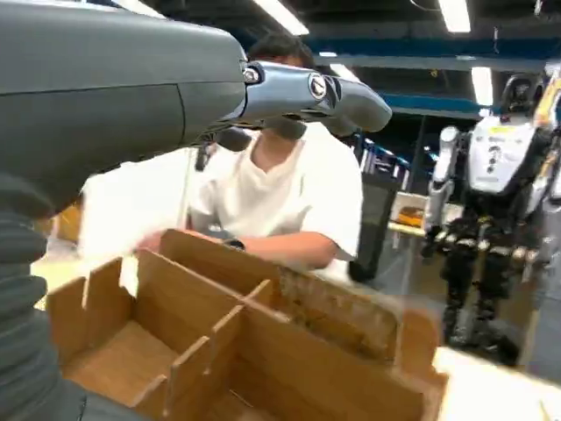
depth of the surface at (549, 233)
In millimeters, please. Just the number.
1604
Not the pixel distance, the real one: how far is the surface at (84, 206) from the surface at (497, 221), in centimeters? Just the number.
184
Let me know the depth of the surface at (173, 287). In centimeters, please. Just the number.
24
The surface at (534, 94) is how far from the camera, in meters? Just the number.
1.78
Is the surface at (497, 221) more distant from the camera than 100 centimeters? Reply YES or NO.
YES
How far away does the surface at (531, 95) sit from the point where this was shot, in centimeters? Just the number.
178
